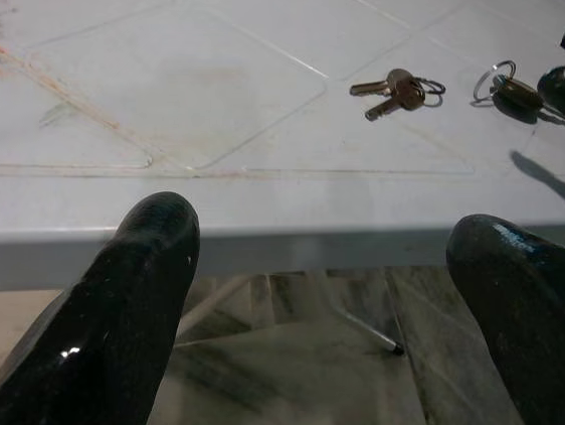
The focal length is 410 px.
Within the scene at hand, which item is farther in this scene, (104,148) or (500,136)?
(500,136)

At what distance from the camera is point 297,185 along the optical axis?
0.661 feet

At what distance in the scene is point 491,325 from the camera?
0.082 metres

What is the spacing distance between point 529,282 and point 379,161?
0.156 m

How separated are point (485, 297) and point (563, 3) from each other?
0.515 m

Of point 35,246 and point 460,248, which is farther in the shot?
point 35,246

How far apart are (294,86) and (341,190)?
81 mm

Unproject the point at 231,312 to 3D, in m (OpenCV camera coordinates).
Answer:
(-0.109, 0.219, 0.904)

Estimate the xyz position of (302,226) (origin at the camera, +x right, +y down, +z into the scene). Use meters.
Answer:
(0.009, 0.006, 0.188)

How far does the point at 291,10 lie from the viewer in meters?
0.296

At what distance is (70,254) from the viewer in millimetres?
166

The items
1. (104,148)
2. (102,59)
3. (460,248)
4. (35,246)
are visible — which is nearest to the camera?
(460,248)

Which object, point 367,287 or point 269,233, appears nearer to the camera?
point 269,233

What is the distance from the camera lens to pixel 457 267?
9.8cm

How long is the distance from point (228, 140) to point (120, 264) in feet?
0.480

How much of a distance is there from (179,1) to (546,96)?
237 mm

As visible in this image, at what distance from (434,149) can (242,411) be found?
743mm

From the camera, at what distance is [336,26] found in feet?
0.970

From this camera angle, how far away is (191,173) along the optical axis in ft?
0.626

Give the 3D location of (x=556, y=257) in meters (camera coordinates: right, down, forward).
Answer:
(0.050, 0.008, 0.072)

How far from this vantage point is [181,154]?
0.646 ft

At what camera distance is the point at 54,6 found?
24.0 centimetres

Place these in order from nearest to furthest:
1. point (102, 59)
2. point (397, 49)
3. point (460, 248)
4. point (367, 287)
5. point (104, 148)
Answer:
point (460, 248) → point (104, 148) → point (102, 59) → point (397, 49) → point (367, 287)
